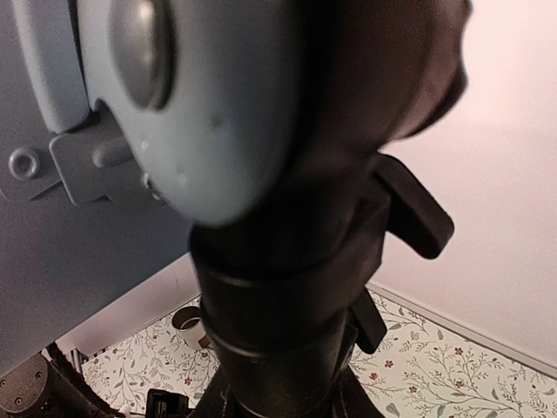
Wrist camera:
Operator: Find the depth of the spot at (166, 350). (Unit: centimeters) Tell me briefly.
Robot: The camera is 62.4 cm from the spot at (166, 350).
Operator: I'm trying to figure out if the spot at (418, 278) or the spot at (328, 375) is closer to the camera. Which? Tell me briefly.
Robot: The closer one is the spot at (328, 375).
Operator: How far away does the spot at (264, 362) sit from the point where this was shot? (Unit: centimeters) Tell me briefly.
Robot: Roughly 5.1 cm.
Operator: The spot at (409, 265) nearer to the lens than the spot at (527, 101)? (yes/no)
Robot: No
